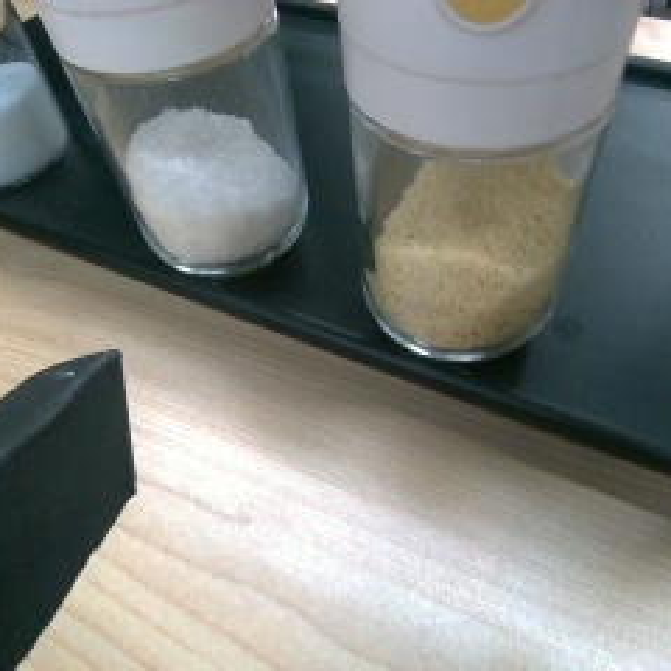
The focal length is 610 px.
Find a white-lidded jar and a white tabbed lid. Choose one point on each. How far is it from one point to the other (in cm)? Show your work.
White-lidded jar: pixel (174, 62), depth ≈ 14.6 cm
White tabbed lid: pixel (116, 34), depth ≈ 13.9 cm
Gap across the image ≈ 1.2 cm
Depth gap = 14.6 - 13.9 = 0.7 cm
Straight-line distance = sqrt(gap across the image^2 + depth gap^2) = sqrt(1.2^2 + 0.7^2) = 1.4 cm
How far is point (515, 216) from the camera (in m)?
0.137
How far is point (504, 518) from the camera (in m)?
0.169
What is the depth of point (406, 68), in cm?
11.3
